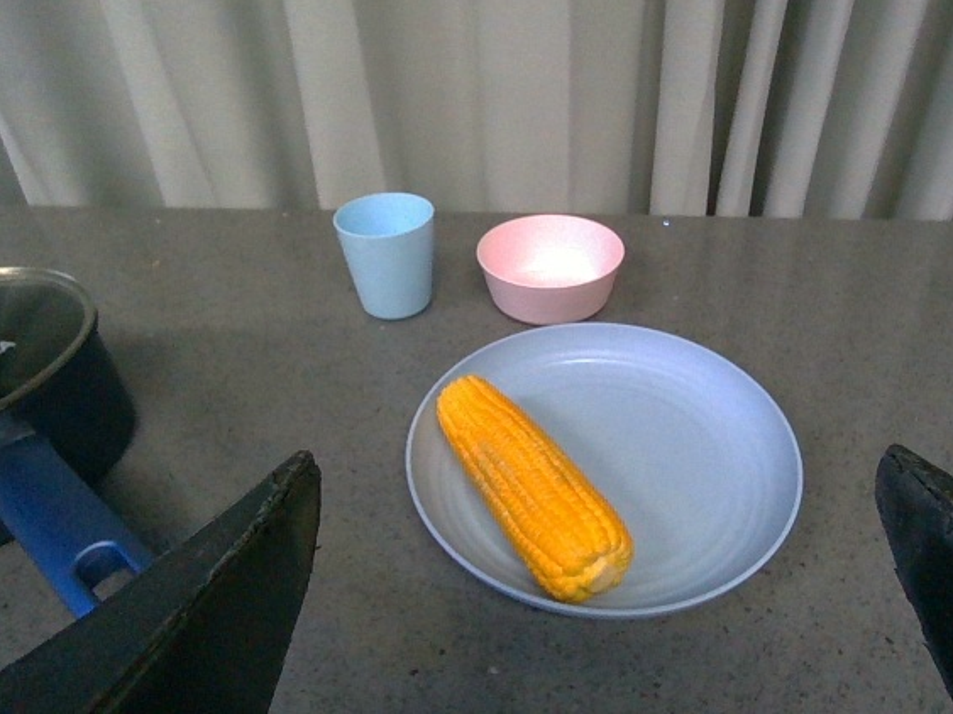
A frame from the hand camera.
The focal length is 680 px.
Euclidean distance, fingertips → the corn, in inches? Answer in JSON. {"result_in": 9.2}
